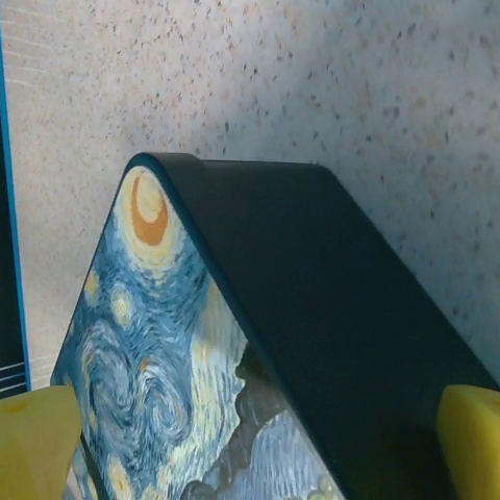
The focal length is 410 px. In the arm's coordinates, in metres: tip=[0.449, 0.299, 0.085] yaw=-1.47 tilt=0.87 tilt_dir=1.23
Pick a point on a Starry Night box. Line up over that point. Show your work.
Starry Night box: at (255, 351)
Going straight down, the gripper lands at: (257, 405)
Offset right in the image ≈ 0.003 m
Offset up in the image ≈ 0.015 m
Image right, in the arm's axes = (cos(yaw), sin(yaw)) = (cos(-1.47), sin(-1.47)) = (0.101, -0.995)
Image up, in the arm's axes = (-sin(yaw), cos(yaw)) = (0.995, 0.101)
Move = offset right * image right + offset up * image up = 0.003 * (0.101, -0.995) + 0.015 * (0.995, 0.101) = (0.015, -0.001) m
Target = tip + move = (0.449, 0.299) + (0.015, -0.001) = (0.464, 0.298) m
Distance to move = sqrt(0.015^2 + (-0.001)^2) = 0.015 m
Lined up before the move (within 0.02 m)? 0.015 < 0.02, so yes
